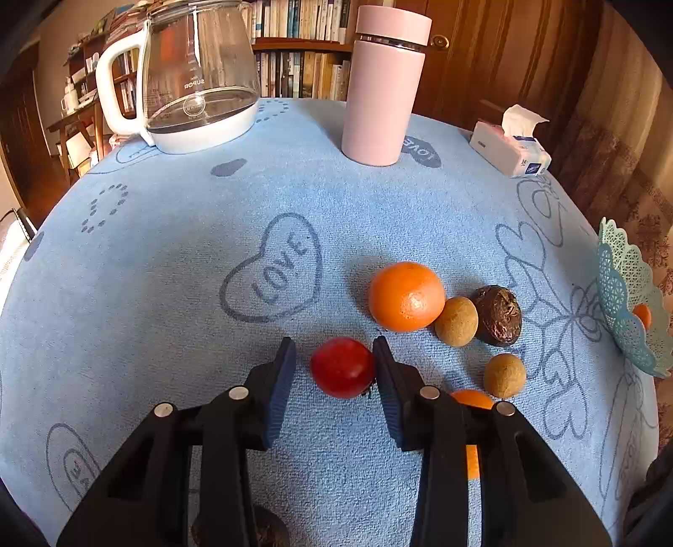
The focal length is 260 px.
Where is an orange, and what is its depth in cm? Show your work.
Pixel: (405, 293)
Endpoints: (397, 263), (414, 330)
Apparent size = √((414 − 397)² + (330 − 263)²) = 69 px
Actual size ≈ 3.5 cm
Depth = focal length × actual size / apparent size = 260 × 3.5 / 69 = 13.2 cm
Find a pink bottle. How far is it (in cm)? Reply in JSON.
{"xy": [386, 67], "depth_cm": 15.9}
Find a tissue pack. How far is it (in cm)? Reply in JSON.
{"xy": [517, 154], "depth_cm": 25.5}
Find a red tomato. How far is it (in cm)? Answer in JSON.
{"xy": [342, 365], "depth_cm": 10.6}
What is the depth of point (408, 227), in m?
0.189
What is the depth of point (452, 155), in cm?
28.5
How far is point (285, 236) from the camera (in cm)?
16.9
